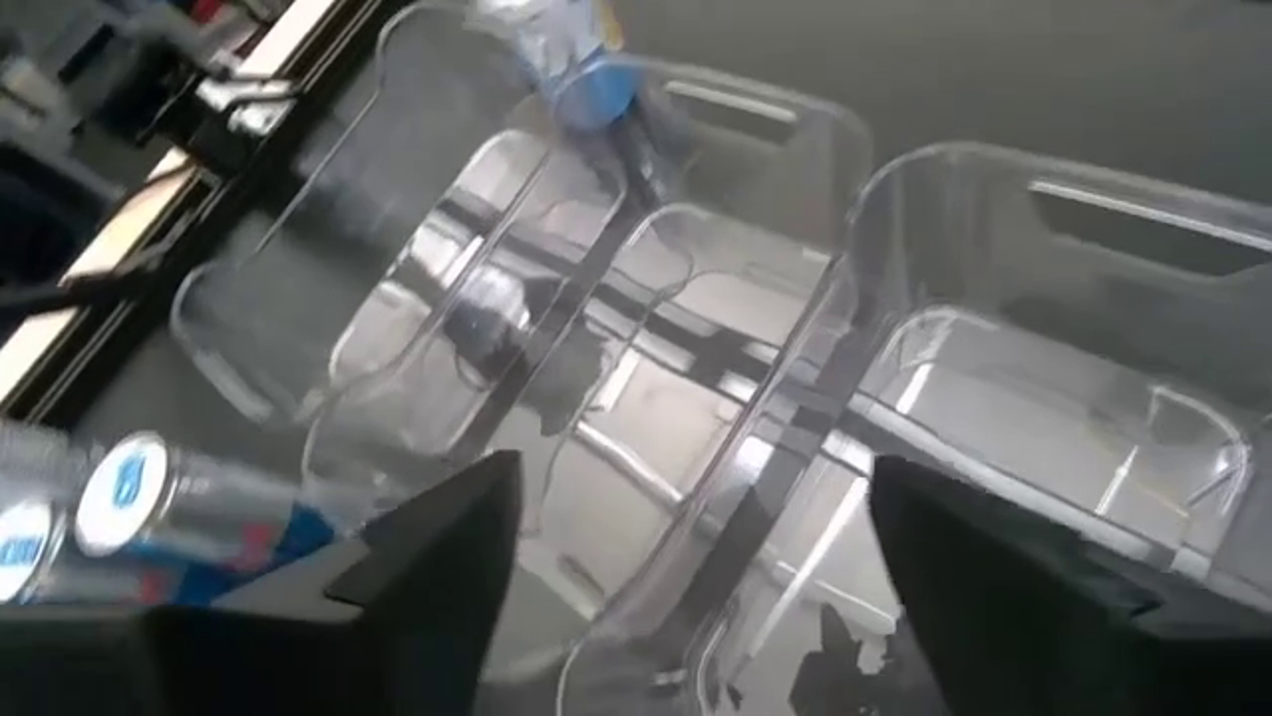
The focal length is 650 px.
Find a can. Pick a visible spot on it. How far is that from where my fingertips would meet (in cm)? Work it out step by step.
Where the fingertips would meet: at (698, 471), depth ≈ 10.9 cm
Can: at (187, 508), depth ≈ 29.4 cm
Ahead = object depth - fingertip depth = 29.4 - 10.9 = 18.5 cm
Right of the fingertips ≈ -21.7 cm
Down from the fingertips ≈ 4.9 cm
Distance = sqrt(ahead^2 + right^2 + down^2) = sqrt(18.5^2 + (-21.7)^2 + 4.9^2) = 28.9 cm
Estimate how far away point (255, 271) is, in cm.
42.6
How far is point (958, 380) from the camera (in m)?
0.306
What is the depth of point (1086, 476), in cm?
27.2
